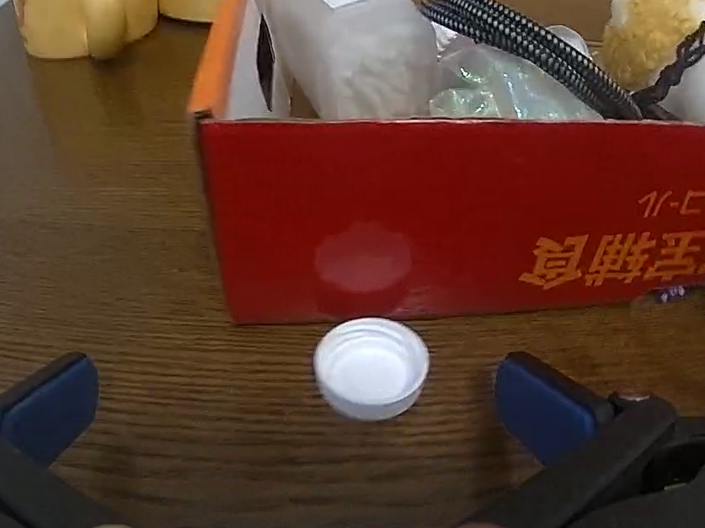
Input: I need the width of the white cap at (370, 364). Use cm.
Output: 3.0cm
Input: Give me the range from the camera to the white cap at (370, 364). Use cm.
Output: 16.1cm
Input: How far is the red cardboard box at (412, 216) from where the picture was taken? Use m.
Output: 0.157m
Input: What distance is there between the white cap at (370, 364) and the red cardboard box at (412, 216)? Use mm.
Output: 41mm
